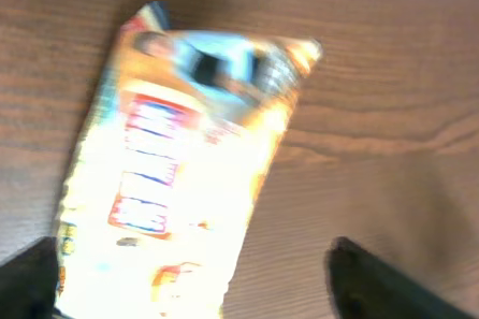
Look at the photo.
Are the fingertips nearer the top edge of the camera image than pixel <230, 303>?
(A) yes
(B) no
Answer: A
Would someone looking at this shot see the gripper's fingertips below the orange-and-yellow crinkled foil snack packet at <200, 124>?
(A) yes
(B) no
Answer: A
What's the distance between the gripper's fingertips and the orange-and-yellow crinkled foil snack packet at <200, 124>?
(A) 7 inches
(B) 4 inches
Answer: B
